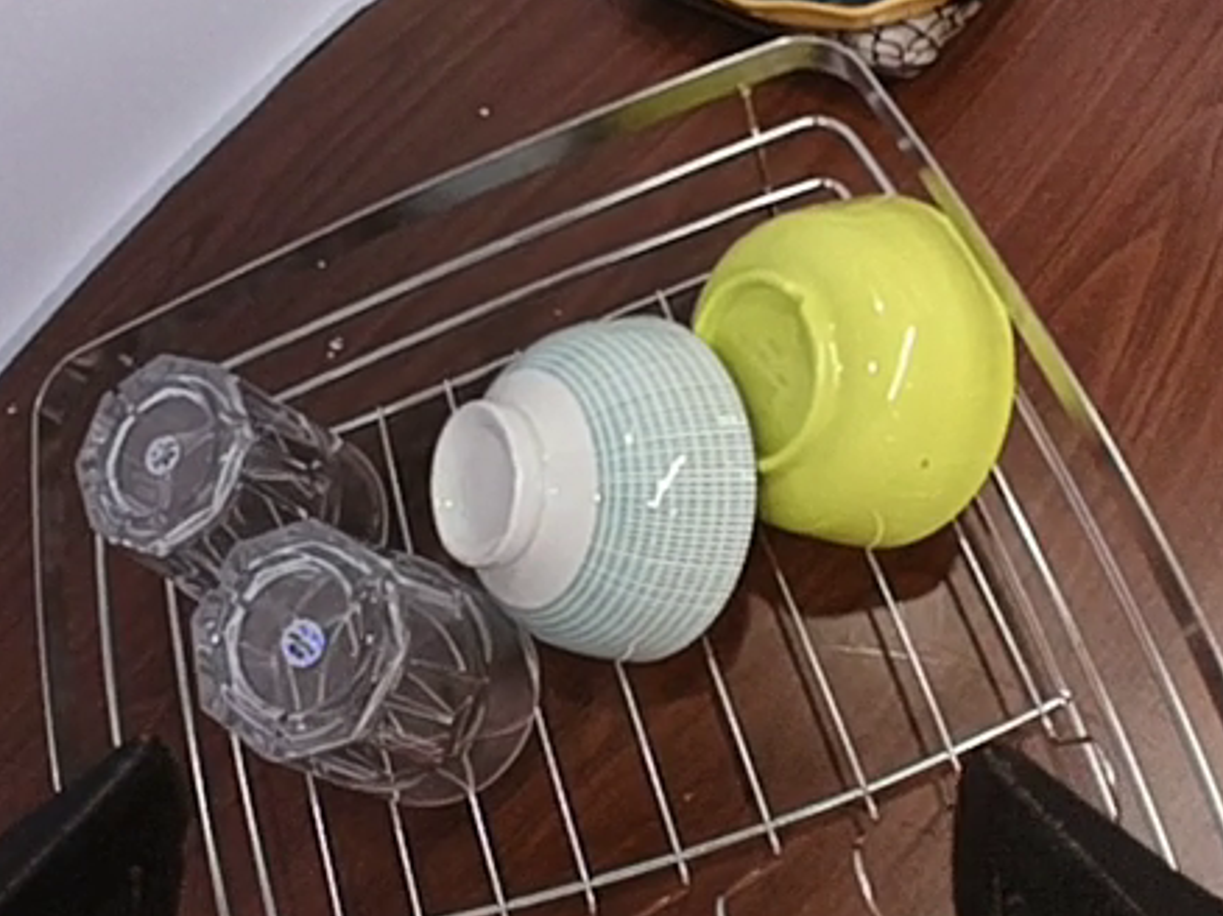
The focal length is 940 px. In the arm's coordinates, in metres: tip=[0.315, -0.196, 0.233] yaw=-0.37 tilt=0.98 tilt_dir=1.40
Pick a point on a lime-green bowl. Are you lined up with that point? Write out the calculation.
Lime-green bowl: pixel (858, 328)
Where the gripper would land if it went straight down: (760, 810)
Gap right in the image ~ 0.044 m
Gap up in the image ~ 0.119 m
Image right, in the arm's axes = (cos(yaw), sin(yaw)) = (cos(-0.37), sin(-0.37)) = (0.932, -0.362)
Image up, in the arm's axes = (-sin(yaw), cos(yaw)) = (0.362, 0.932)
Move = gap right * image right + gap up * image up = 0.044 * (0.932, -0.362) + 0.119 * (0.362, 0.932) = (0.084, 0.095) m
Target = tip + move = (0.315, -0.196) + (0.084, 0.095) = (0.399, -0.101) m
Distance to move = sqrt(0.084**2 + 0.095**2) = 0.127 m
Lined up (within 0.02 m)? 0.127 >= 0.02, so no
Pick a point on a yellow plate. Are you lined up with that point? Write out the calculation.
Yellow plate: pixel (816, 15)
Where the gripper would land if it went straight down: (760, 810)
Gap right in the image ~ 0.057 m
Gap up in the image ~ 0.312 m
Image right, in the arm's axes = (cos(yaw), sin(yaw)) = (cos(-0.37), sin(-0.37)) = (0.932, -0.362)
Image up, in the arm's axes = (-sin(yaw), cos(yaw)) = (0.362, 0.932)
Move = gap right * image right + gap up * image up = 0.057 * (0.932, -0.362) + 0.312 * (0.362, 0.932) = (0.166, 0.270) m
Target = tip + move = (0.315, -0.196) + (0.166, 0.270) = (0.481, 0.074) m
Distance to move = sqrt(0.166**2 + 0.270**2) = 0.317 m
Lined up (within 0.02 m)? 0.317 >= 0.02, so no
